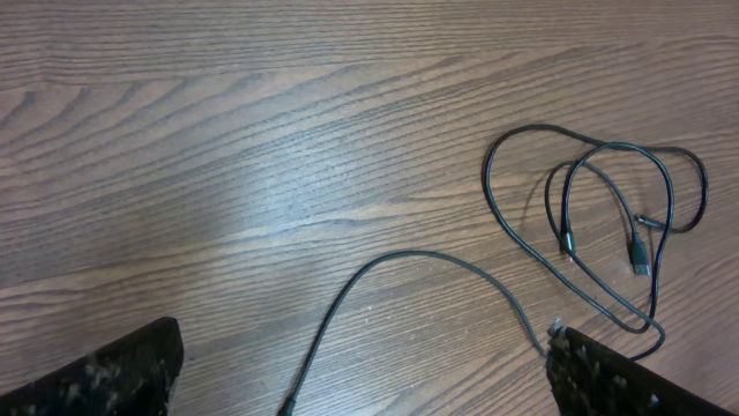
### Can you tell how far the spot at pixel (67, 317) is from the camera?
A. 56.2cm
B. 37.2cm
C. 16.3cm
D. 24.6cm
D.

### Pick the nearer of the spot at pixel (246, 312) and the spot at pixel (530, 24).
A. the spot at pixel (530, 24)
B. the spot at pixel (246, 312)
B.

### how far between the spot at pixel (228, 146) and the spot at pixel (530, 68)
A. 16.1cm
B. 30.8cm
B.

### Tell me how far into the scene the spot at pixel (530, 68) sits, measured from the camera.
A. 18.4cm
B. 38.6cm
C. 81.1cm
B.

### Judging from the image, how far is the spot at pixel (67, 317) from the spot at pixel (435, 294)?
A. 19.3cm
B. 27.5cm
B.

### I'm wondering how far the spot at pixel (314, 182) is from the spot at pixel (246, 312).
A. 39.2cm
B. 11.4cm
C. 21.1cm
D. 6.1cm
B.

### Could you figure out which of the spot at pixel (228, 146) and the spot at pixel (435, 294) is farther away?
A. the spot at pixel (228, 146)
B. the spot at pixel (435, 294)
B.

